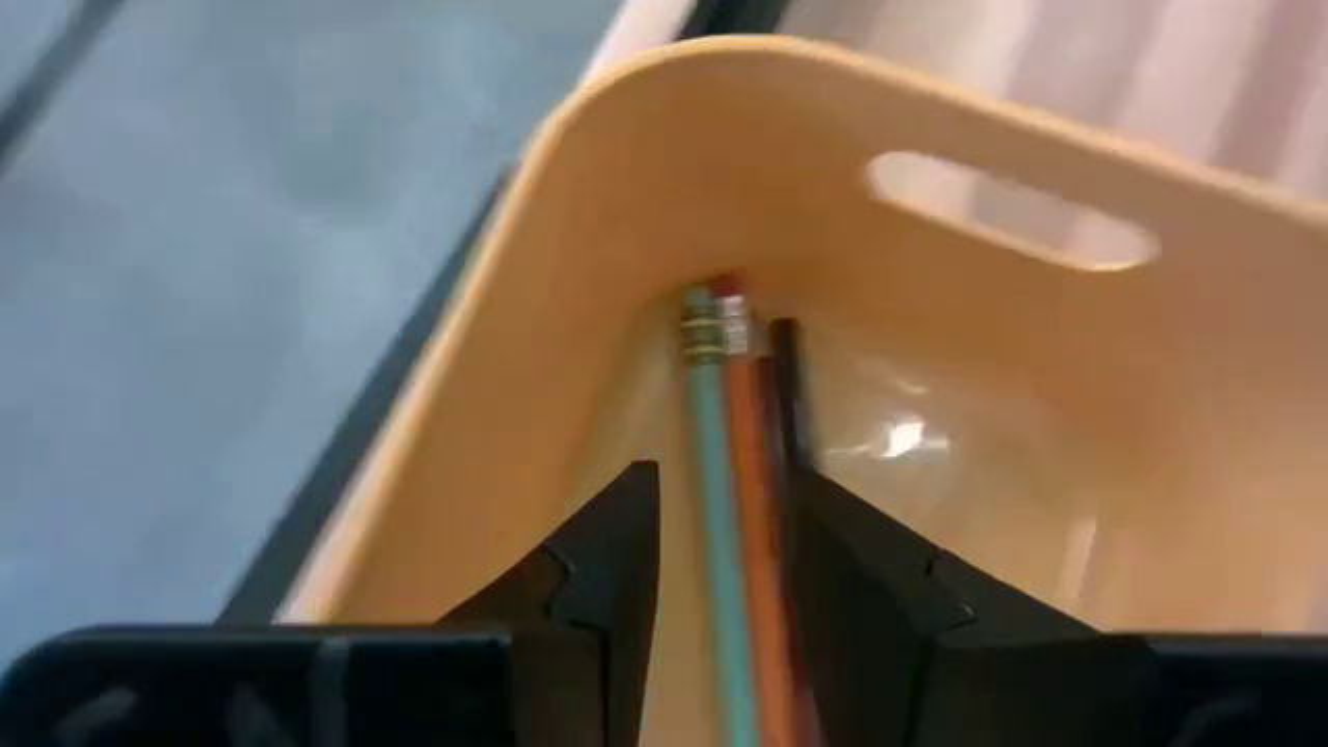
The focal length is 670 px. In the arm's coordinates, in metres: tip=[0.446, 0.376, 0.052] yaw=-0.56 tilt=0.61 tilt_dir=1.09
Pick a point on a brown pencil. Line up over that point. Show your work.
Brown pencil: at (758, 519)
Spot straight below the gripper: (723, 514)
Error right in the image ≈ 0.008 m
Error up in the image ≈ -0.001 m
Image right, in the arm's axes = (cos(yaw), sin(yaw)) = (cos(-0.56), sin(-0.56)) = (0.847, -0.531)
Image up, in the arm's axes = (-sin(yaw), cos(yaw)) = (0.531, 0.847)
Move = error right × image right + error up × image up = 0.008 × (0.847, -0.531) + (-0.001) × (0.531, 0.847) = (0.006, -0.005) m
Target = tip + move = (0.446, 0.376) + (0.006, -0.005) = (0.452, 0.371) m
Distance to move = √(0.006² + (-0.005)²) = 0.008 m
Lined up before the move (within 0.02 m)? 0.008 < 0.02, so yes
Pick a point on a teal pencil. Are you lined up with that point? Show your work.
Teal pencil: at (702, 335)
Spot straight below the gripper: (723, 514)
Error right in the image ≈ -0.004 m
Error up in the image ≈ 0.041 m
Image right, in the arm's axes = (cos(yaw), sin(yaw)) = (cos(-0.56), sin(-0.56)) = (0.847, -0.531)
Image up, in the arm's axes = (-sin(yaw), cos(yaw)) = (0.531, 0.847)
Move = error right × image right + error up × image up = -0.004 × (0.847, -0.531) + 0.041 × (0.531, 0.847) = (0.018, 0.037) m
Target = tip + move = (0.446, 0.376) + (0.018, 0.037) = (0.464, 0.413) m
Distance to move = √(0.018² + 0.037²) = 0.041 m
Lined up (within 0.02 m)? 0.041 ≥ 0.02, so no
